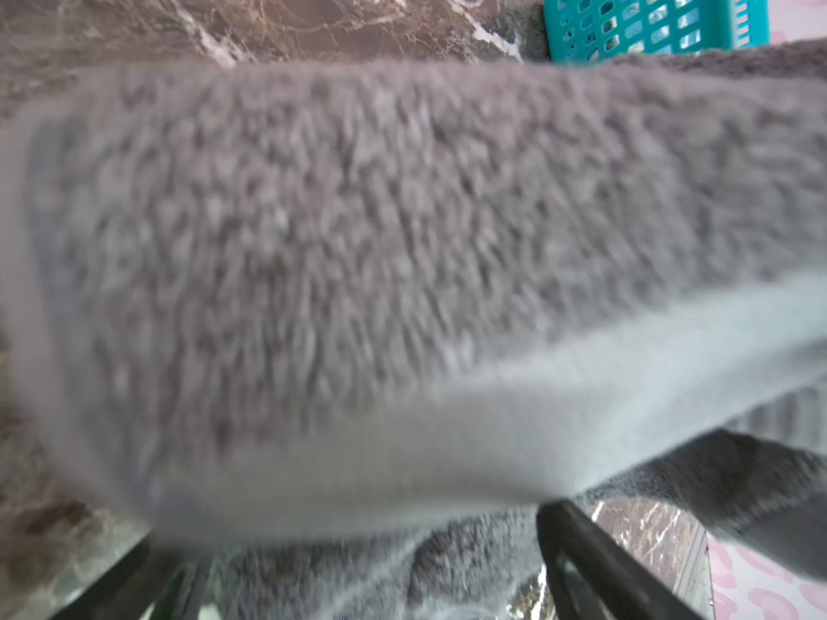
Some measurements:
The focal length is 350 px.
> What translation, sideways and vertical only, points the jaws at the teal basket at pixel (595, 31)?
Right: 6.4 in; up: 5.6 in
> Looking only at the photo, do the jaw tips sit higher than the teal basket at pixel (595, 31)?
No
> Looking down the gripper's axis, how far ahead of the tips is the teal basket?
9.4 in
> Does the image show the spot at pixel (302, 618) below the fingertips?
Yes
